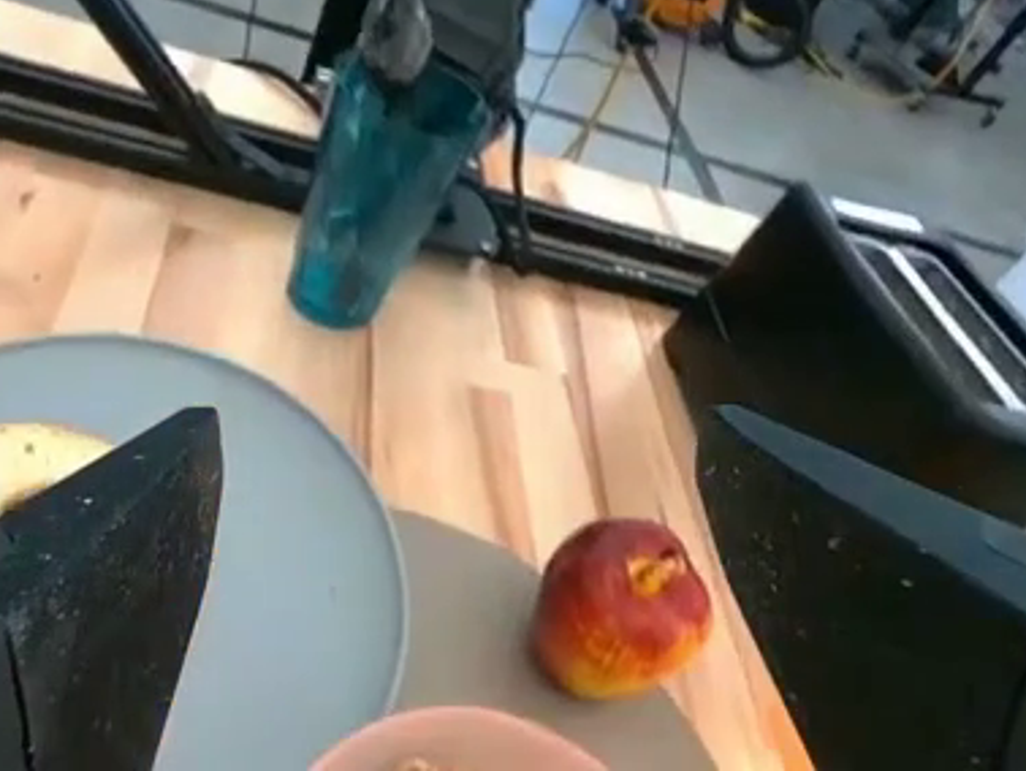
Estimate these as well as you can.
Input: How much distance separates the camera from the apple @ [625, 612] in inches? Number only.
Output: 14.7
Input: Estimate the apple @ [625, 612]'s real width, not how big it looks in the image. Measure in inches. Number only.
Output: 3.2
